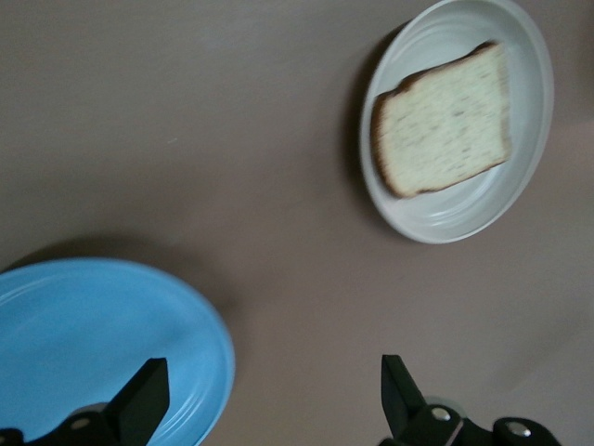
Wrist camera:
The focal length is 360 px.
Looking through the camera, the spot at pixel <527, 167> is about 13.6 in away.
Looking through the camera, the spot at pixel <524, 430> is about 3.6 in away.
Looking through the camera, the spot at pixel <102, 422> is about 4.1 in away.
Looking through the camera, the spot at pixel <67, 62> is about 8.3 in away.
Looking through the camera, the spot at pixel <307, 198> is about 11.5 in away.
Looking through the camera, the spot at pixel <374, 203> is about 12.5 in away.
